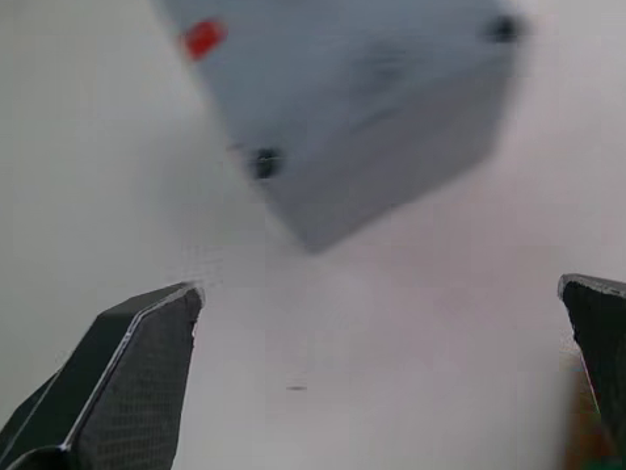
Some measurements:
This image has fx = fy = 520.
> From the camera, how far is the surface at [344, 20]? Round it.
approximately 5 in
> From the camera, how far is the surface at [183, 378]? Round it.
approximately 4 in
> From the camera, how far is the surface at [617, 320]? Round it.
approximately 3 in
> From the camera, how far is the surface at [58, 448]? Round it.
approximately 2 in
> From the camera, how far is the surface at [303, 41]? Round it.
approximately 5 in
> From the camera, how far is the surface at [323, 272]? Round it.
approximately 7 in
